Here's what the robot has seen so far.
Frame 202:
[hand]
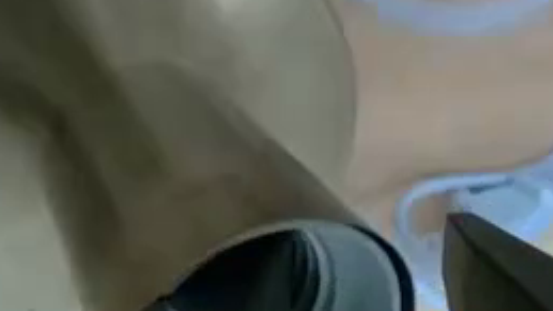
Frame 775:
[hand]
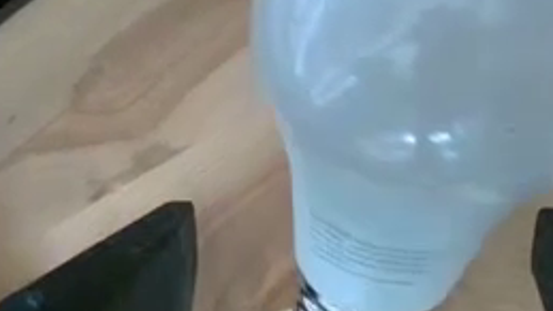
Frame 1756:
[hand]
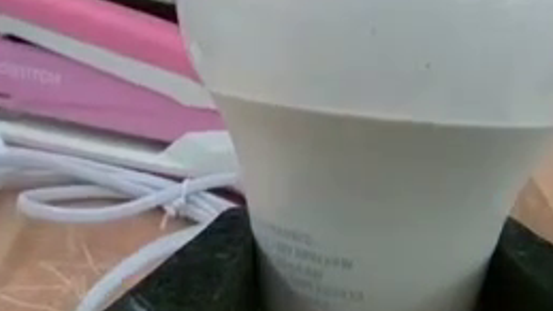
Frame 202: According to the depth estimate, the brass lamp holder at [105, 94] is 4.3 in from the camera.
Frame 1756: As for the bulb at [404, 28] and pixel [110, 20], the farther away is pixel [110, 20].
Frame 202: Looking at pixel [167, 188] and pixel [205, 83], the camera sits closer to pixel [167, 188].
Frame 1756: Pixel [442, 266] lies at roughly 3.3 in from the camera.
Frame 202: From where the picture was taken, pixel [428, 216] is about 6.3 in away.
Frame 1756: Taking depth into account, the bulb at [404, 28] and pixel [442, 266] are 1.3 in apart.
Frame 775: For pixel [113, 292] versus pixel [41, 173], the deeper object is pixel [41, 173].
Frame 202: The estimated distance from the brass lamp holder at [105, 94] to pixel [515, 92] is 3.7 in.
